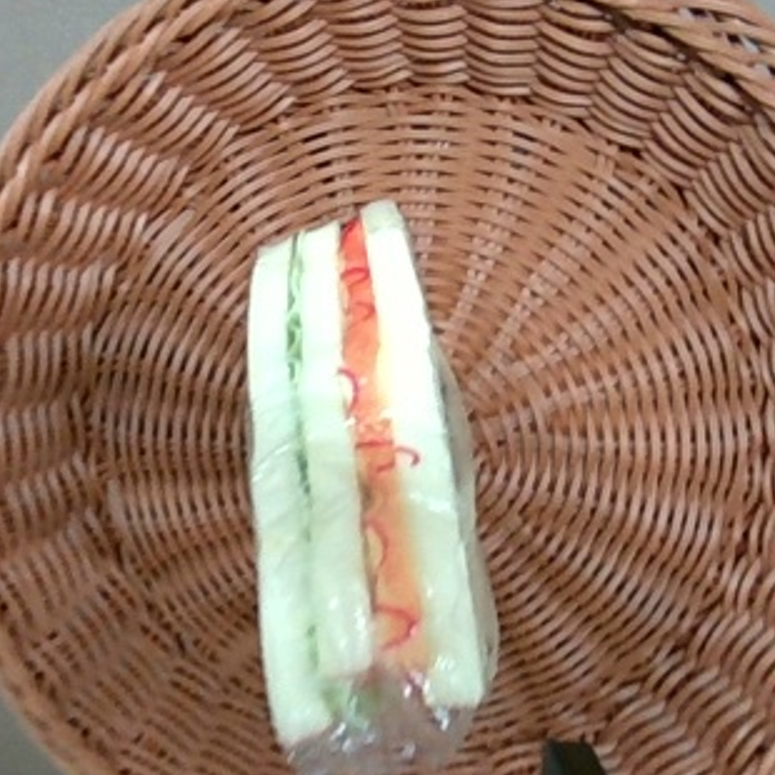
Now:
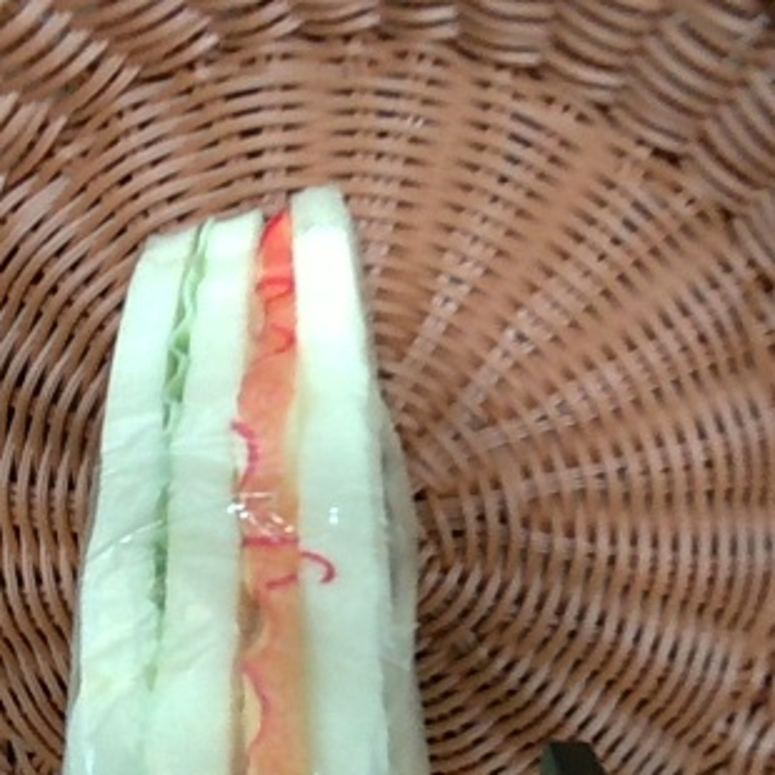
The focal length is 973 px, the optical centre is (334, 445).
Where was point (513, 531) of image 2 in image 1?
[541, 436]
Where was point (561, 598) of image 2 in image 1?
[581, 484]
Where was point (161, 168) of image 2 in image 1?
[260, 197]
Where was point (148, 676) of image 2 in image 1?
[306, 534]
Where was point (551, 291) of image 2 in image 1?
[553, 258]
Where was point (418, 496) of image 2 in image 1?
[470, 417]
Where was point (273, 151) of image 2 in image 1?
[341, 176]
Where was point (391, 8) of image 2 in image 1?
[417, 65]
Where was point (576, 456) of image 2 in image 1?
[583, 377]
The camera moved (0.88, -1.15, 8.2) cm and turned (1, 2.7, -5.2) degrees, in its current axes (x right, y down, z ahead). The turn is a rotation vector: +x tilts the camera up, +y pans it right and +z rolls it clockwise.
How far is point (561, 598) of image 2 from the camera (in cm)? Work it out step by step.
Match in image 1: (581, 484)
Lens distortion: small
With the camera's turn undone = (581, 484) rotated by (-1, -2.7, 5.2) degrees = (528, 520)
Shift in y = 520 - 598 = -78 px
Pixels from centre = 520 - 445 = 75 px
Depth = (focal length * move down - pixels from centre * move ahead) / shift = (973 * (-1.15) - 75 * 8.2) / (-78) = (-1118.95 - 615) / (-78) = -1733.95 / (-78) = 22.2 cm
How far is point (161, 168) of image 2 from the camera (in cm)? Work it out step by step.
Match in image 1: (260, 197)
Lens distortion: small
With the camera's turn undone = (260, 197) rotated by (-1, -2.7, 5.2) degrees = (236, 206)
Shift in x = 236 - 161 = 75 px
Pixels from centre = 236 - 334 = -98 px
Depth = (focal length * move right - pixels from centre * move ahead) / shift = (973 * 0.88 - (-98) * 8.2) / 75 = (856.24 - (-803.6)) / 75 = 1659.84 / 75 = 22.1 cm
